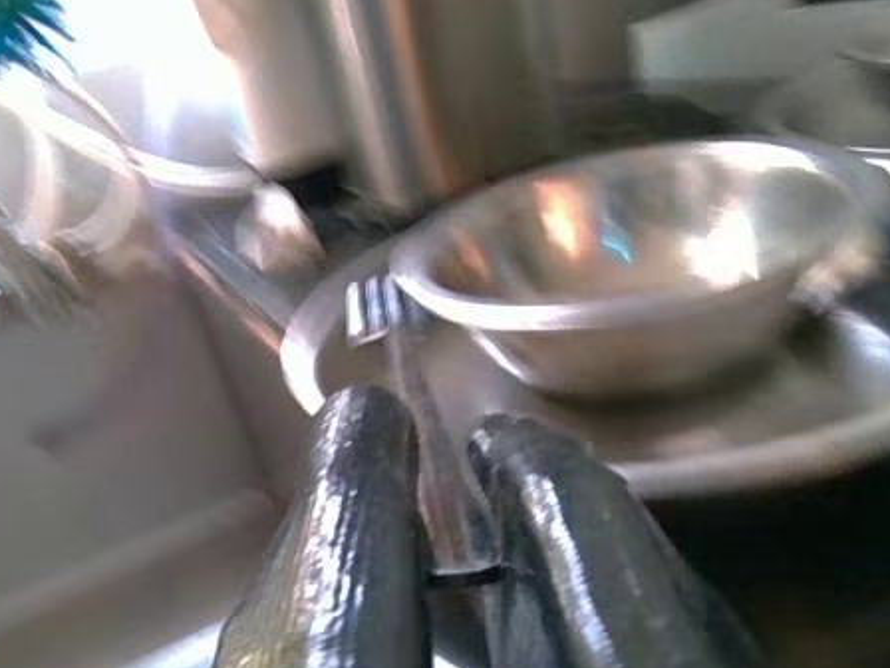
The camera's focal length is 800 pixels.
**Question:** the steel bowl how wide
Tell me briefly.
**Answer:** It measures about 10.0 centimetres.

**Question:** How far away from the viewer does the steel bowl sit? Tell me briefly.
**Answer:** The depth is 24.4 centimetres.

